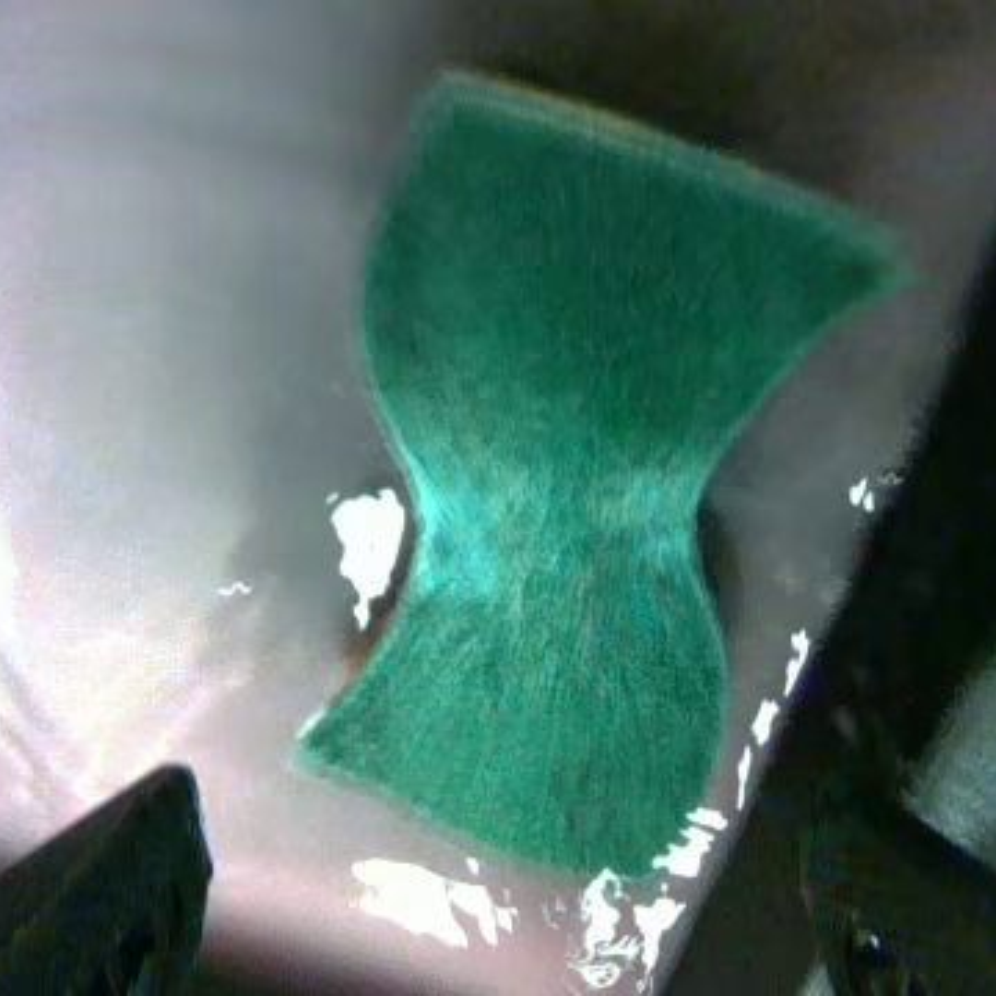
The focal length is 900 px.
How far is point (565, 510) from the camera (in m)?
0.131
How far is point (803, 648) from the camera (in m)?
0.167
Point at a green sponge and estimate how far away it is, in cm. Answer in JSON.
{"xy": [612, 278], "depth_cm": 11.8}
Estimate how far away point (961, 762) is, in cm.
16.7
